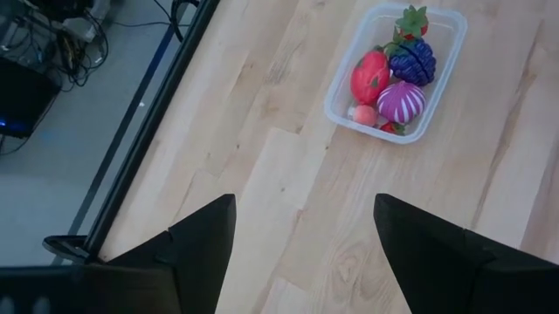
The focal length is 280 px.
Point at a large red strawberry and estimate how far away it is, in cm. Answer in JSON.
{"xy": [371, 72], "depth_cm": 34.7}
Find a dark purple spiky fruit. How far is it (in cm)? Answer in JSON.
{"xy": [412, 62], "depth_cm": 32.8}
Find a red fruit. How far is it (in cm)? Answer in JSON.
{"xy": [365, 116], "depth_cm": 35.7}
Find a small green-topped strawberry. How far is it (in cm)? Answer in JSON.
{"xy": [412, 24], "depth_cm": 32.8}
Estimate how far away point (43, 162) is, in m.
1.94
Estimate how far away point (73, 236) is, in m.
0.50
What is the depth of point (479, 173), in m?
0.33
